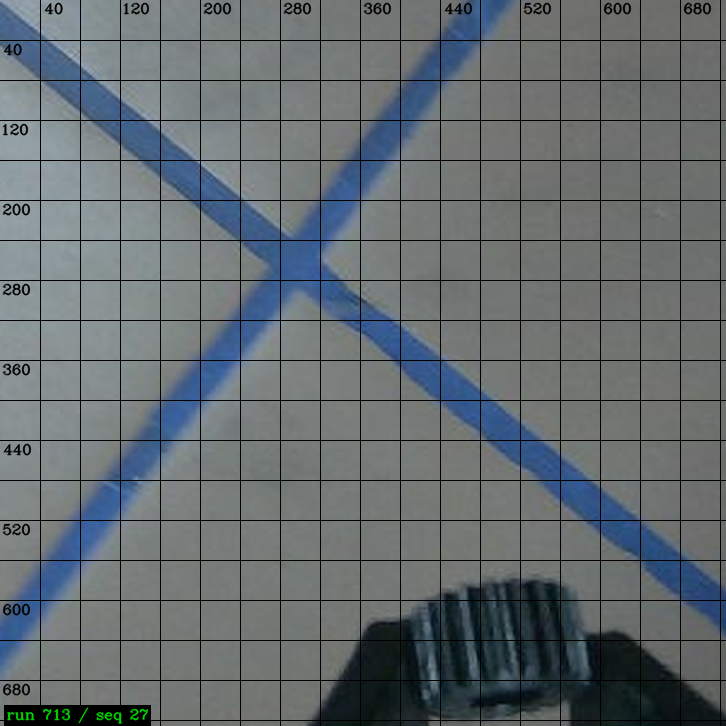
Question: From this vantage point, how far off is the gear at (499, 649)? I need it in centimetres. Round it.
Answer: 14cm

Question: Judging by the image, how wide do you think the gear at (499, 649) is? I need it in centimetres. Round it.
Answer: 2cm

